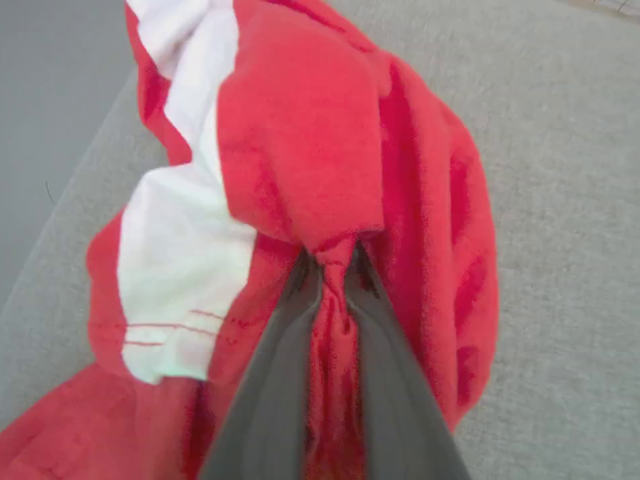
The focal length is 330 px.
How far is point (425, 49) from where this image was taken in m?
0.184

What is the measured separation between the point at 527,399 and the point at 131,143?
231 millimetres

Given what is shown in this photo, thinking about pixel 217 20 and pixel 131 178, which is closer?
pixel 217 20

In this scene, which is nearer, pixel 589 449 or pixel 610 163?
pixel 589 449

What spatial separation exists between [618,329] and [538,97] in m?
0.120

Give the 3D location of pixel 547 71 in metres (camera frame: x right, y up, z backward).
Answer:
(0.127, 0.095, -0.176)

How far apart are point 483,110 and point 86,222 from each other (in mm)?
218

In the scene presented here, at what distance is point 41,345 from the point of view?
0.155 meters

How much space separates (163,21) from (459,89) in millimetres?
156

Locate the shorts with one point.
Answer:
[309, 133]

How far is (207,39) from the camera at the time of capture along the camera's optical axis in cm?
14.2

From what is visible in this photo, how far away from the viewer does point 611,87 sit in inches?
6.72

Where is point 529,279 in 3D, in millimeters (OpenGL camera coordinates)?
(91, -17, -142)

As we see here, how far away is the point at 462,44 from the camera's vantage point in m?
0.184

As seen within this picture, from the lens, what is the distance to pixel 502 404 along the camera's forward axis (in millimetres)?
129

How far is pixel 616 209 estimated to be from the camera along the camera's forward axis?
0.487 feet

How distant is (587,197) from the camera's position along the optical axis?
0.151 meters

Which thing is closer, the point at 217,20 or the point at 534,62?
the point at 217,20
